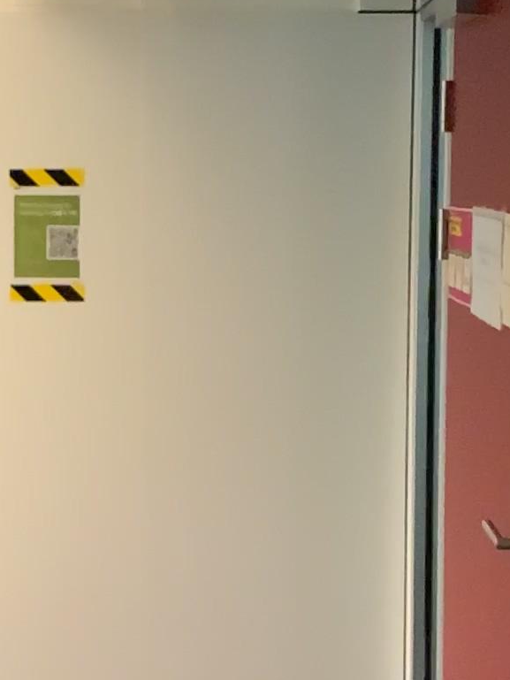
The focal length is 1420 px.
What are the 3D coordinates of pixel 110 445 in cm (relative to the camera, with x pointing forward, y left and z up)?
(396, 40, -29)

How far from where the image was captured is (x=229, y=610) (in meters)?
4.02

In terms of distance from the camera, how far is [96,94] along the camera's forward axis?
386cm

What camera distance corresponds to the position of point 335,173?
12.8ft

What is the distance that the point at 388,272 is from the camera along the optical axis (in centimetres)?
394

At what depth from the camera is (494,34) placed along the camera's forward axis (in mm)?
2770

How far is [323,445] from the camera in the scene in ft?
13.1

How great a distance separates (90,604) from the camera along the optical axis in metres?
4.01

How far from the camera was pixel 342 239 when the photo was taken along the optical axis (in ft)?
12.9

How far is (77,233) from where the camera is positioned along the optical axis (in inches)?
153
